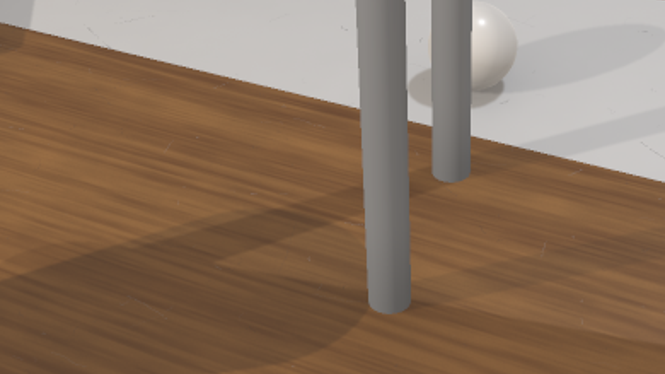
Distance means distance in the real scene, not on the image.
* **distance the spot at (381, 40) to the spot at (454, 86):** 10.9 cm
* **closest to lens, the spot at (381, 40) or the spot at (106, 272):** The spot at (381, 40)
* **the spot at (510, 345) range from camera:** 47.5 cm
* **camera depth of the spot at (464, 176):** 55.9 cm
